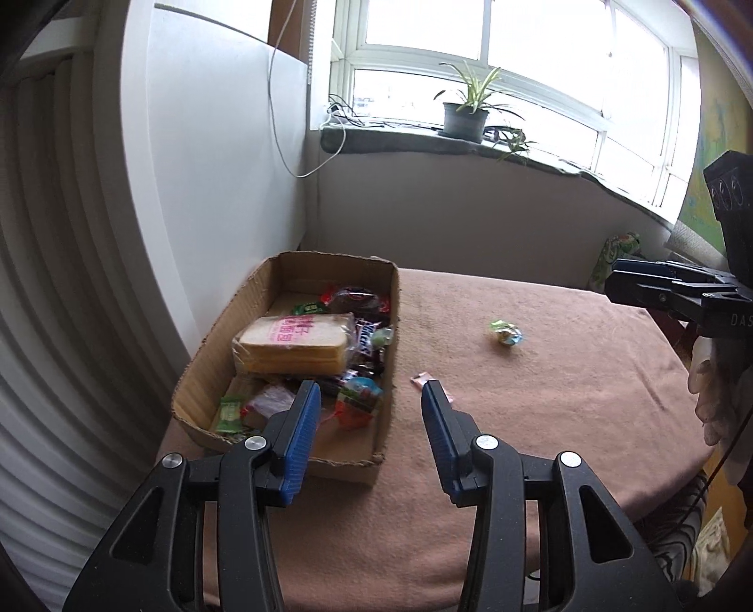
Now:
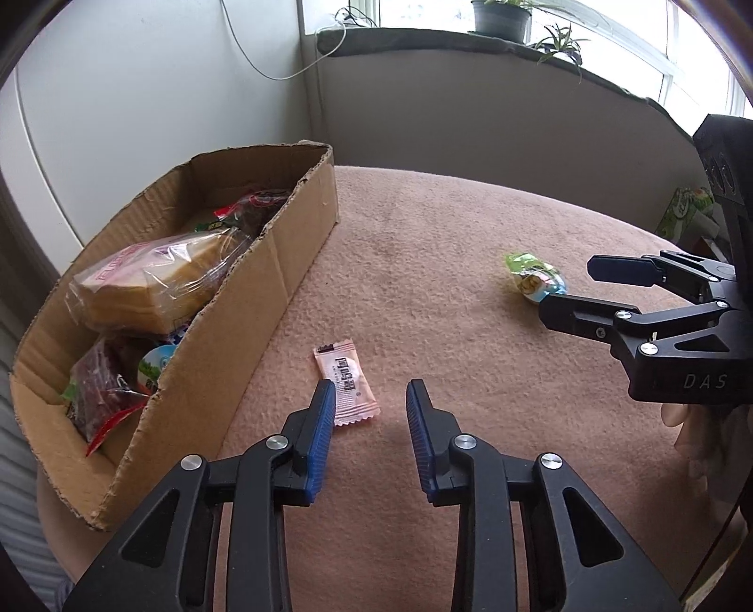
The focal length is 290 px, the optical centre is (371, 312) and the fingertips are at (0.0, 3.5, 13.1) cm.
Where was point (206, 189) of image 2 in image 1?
[285, 278]
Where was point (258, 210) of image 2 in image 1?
[352, 301]
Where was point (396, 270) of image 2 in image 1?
[436, 336]
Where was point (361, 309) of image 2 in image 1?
[425, 356]
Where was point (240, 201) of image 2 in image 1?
[339, 293]
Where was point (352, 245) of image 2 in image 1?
[406, 323]
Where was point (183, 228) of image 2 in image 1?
[273, 305]
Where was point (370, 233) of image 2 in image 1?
[414, 315]
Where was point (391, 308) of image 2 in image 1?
[440, 355]
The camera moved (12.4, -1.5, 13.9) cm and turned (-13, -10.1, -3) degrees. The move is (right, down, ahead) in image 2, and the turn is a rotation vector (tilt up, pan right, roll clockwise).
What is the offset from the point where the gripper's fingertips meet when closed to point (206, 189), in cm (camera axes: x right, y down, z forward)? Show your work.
Match in image 1: (285, 278)
Lens distortion: too large to triangulate
Estimated depth: about 23.9 cm
Right of the camera: about -16.6 cm
Down from the camera: about -12.4 cm
From the fingertips = (right, down, depth) - fingertips = (-16.6, -12.4, 23.9) - (0.0, 3.5, 13.1) = (-16.6, -15.9, 10.8) cm
Would the fingertips close on that exact spot? no
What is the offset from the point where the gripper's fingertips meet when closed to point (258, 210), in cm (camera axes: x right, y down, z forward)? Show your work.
Match in image 1: (352, 301)
Lens distortion: too large to triangulate
Estimated depth: about 19.0 cm
Right of the camera: about -8.2 cm
Down from the camera: about -7.4 cm
From the fingertips = (right, down, depth) - fingertips = (-8.2, -7.4, 19.0) - (0.0, 3.5, 13.1) = (-8.2, -10.9, 5.9) cm
Would the fingertips close on that exact spot? no
